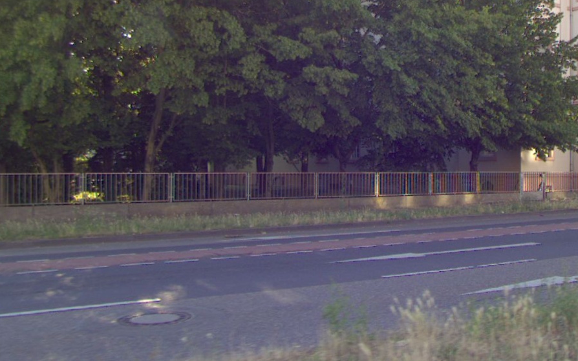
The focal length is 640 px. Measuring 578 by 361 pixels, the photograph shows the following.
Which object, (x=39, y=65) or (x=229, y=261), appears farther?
(x=39, y=65)

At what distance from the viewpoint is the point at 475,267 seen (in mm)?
8812

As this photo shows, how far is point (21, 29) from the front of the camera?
16.9 m

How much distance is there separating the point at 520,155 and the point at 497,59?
903cm

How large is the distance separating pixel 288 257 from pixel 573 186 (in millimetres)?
21648

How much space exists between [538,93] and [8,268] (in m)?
20.6

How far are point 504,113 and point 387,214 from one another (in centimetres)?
804

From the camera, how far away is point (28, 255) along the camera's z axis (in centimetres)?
1153

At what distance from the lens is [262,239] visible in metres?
13.2

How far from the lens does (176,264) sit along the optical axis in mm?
9816

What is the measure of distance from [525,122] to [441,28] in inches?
258

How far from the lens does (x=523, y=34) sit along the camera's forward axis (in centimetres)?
2452

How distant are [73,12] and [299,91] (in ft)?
21.9

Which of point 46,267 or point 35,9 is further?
point 35,9

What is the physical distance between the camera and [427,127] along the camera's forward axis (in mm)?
22159

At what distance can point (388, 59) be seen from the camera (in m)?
17.7

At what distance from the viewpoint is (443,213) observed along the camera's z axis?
1914 cm

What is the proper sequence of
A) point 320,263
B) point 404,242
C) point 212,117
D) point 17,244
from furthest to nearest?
point 212,117 → point 17,244 → point 404,242 → point 320,263

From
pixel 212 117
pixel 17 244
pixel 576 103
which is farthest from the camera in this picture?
pixel 576 103

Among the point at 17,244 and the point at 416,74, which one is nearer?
the point at 17,244

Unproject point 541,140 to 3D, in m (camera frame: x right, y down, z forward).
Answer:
(11.21, -1.69, 26.97)

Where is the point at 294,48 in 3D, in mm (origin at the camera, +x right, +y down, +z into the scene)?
(193, -3448, 17263)

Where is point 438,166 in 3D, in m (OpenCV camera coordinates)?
(7.04, -0.64, 29.25)
